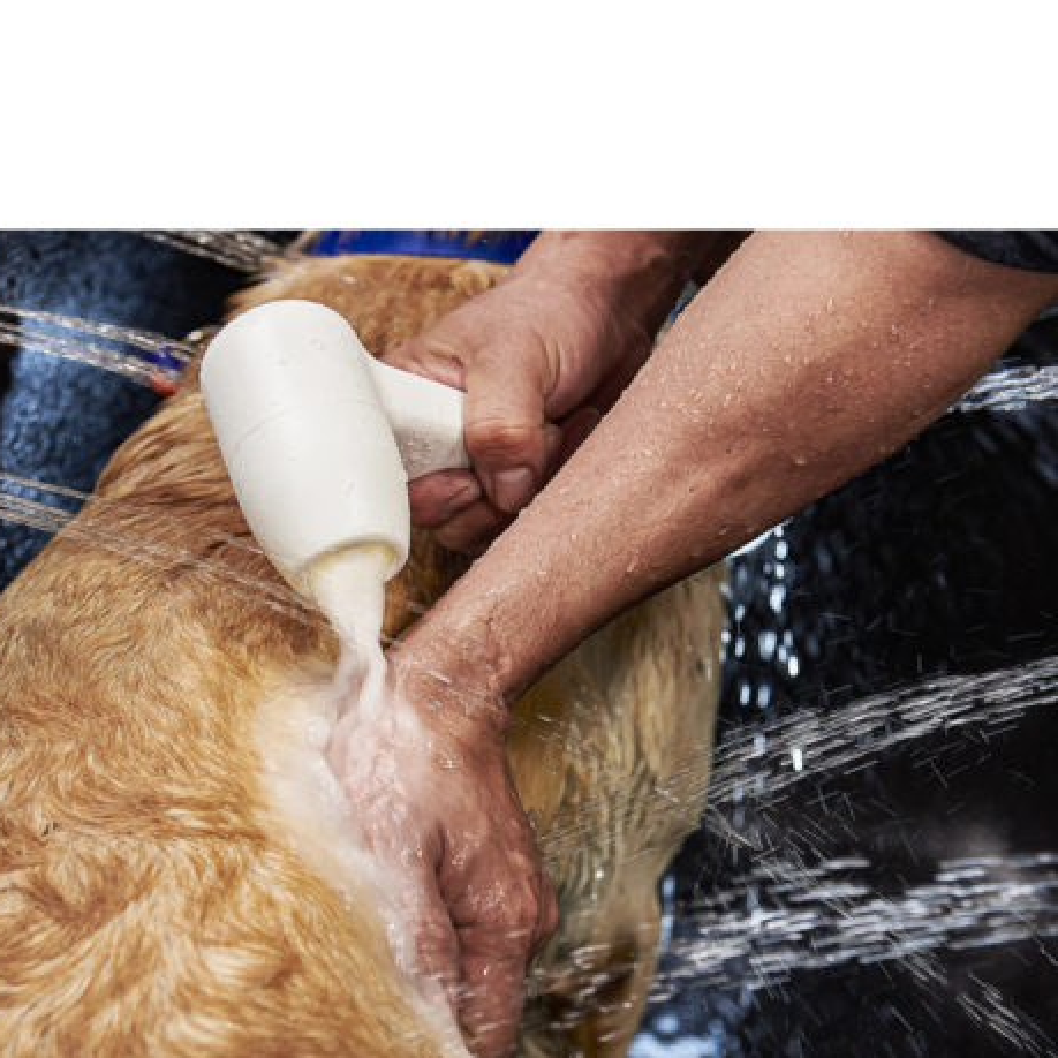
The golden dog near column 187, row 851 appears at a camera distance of 104.2 centimeters.
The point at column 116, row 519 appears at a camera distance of 122.0 centimeters.
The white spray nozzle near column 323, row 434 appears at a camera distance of 109.7 centimeters.
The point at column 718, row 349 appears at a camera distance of 113.1 centimeters.
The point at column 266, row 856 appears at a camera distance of 104.8 centimeters.
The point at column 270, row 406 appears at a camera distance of 110.4 centimeters.
